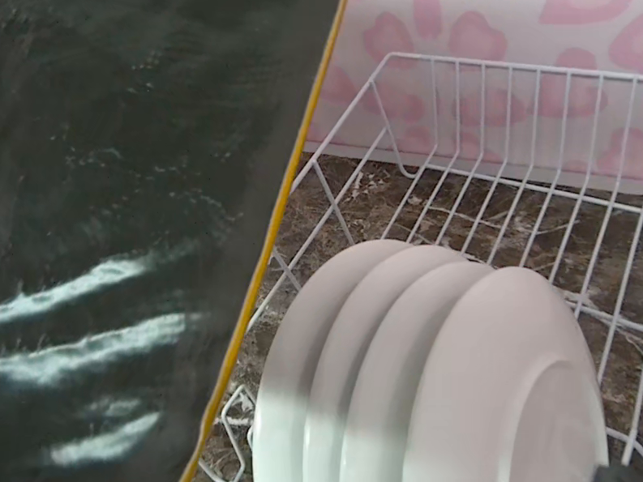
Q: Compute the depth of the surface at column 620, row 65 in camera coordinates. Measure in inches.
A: 18.5 in
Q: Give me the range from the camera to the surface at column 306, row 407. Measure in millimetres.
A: 270 mm
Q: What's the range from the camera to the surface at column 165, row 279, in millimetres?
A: 160 mm
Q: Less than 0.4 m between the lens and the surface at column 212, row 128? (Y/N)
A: Y
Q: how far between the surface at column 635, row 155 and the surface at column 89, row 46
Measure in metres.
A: 0.511 m
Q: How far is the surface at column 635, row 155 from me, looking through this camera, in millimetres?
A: 522 mm
